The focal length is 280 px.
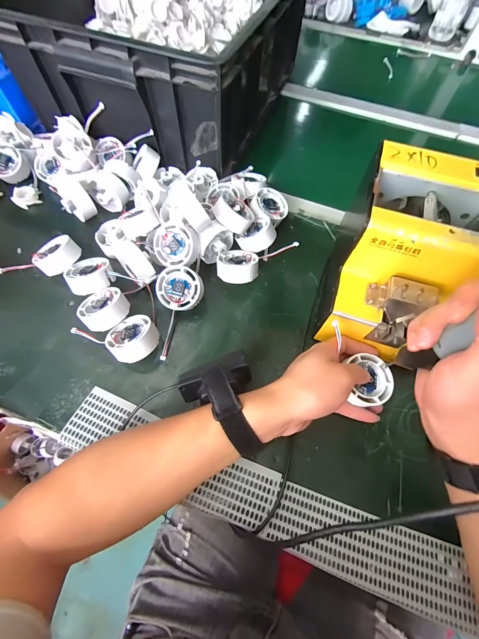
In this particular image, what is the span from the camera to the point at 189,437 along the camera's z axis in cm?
23.4

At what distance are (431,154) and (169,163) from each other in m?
0.372

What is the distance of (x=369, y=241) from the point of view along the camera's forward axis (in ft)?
0.841

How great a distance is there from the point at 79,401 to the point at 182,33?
613 mm

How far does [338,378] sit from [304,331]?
11.7cm

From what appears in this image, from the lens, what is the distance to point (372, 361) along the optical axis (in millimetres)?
301

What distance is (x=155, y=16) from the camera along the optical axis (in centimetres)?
47.1

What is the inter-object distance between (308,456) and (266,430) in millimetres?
79

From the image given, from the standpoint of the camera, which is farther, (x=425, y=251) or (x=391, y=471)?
(x=391, y=471)

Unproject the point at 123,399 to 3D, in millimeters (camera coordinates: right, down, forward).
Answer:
(-131, 90, 316)

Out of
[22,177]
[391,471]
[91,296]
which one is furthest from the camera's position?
[22,177]

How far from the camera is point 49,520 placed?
0.203 m

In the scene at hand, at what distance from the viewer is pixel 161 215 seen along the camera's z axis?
37.9cm

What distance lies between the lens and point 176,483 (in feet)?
0.751

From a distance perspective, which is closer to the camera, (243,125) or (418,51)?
(243,125)

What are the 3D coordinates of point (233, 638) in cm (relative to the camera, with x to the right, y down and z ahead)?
(-0.7, 37.2, 32.4)

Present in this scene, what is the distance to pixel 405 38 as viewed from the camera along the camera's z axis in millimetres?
724

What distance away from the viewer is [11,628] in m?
0.167

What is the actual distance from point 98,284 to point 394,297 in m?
0.334

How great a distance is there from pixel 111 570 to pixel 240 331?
0.986 metres

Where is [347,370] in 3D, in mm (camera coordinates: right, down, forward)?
(98, 46, 252)

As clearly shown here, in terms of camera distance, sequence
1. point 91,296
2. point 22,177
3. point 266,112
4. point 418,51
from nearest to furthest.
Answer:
point 91,296 < point 22,177 < point 266,112 < point 418,51
